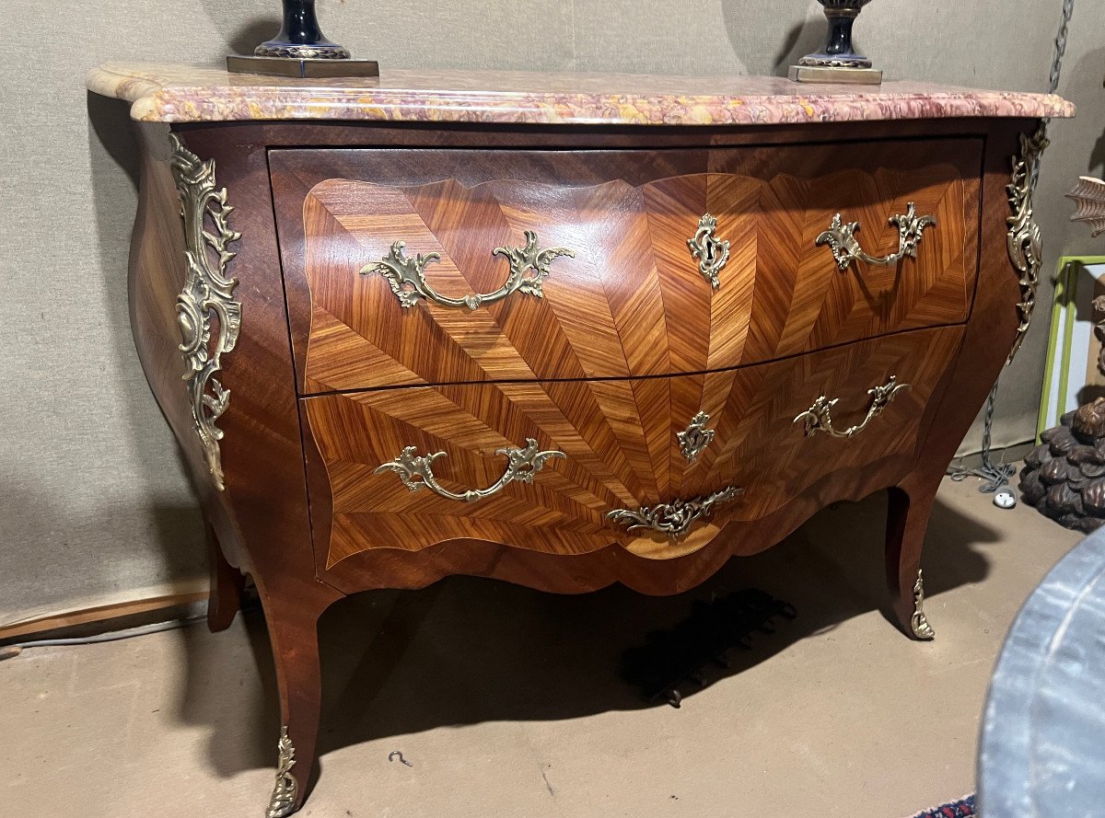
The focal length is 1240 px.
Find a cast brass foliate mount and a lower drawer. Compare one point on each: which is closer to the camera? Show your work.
Cast brass foliate mount: at (205, 296), depth ≈ 140.1 cm
Lower drawer: at (611, 451), depth ≈ 160.8 cm
Depths: 140.1 < 160.8
Closer to the camera: cast brass foliate mount
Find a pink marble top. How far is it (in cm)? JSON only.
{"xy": [552, 96], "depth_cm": 142.9}
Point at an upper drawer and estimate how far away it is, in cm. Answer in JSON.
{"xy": [613, 255], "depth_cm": 151.9}
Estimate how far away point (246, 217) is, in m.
1.398
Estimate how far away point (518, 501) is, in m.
1.619
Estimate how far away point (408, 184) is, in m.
1.438
